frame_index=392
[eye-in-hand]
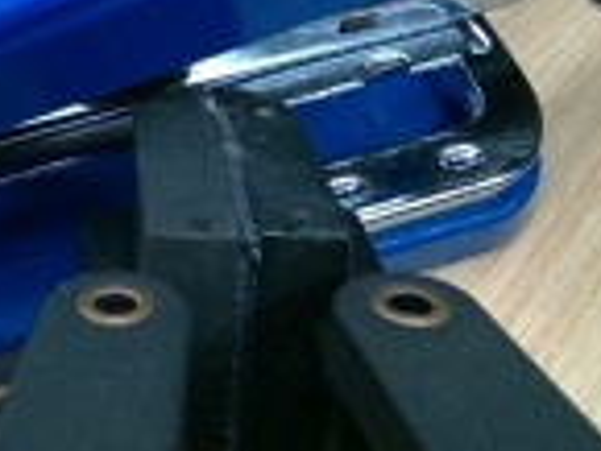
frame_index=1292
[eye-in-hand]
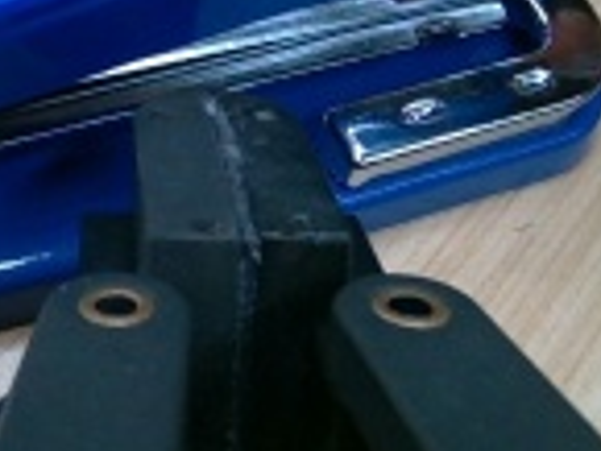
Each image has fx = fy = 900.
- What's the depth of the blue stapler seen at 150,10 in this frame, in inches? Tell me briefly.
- Around 3.5 inches.
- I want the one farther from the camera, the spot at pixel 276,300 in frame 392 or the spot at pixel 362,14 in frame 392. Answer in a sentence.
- The spot at pixel 362,14 in frame 392 is further.
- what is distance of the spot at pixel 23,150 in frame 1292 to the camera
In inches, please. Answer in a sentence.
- I'd estimate 4.2 inches.
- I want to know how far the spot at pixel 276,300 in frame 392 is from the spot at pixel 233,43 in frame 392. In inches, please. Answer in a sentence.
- It comes to 1.1 inches.
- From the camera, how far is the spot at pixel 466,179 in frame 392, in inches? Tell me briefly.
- 4.8 inches.
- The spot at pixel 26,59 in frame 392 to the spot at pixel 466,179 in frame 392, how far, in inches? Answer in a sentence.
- I'd say 2.5 inches.
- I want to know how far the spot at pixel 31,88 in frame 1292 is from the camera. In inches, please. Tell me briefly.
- Estimated at 3.6 inches.
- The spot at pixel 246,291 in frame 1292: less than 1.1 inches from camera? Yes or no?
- No
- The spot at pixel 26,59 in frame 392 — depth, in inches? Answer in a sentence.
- Its depth is about 3.1 inches.
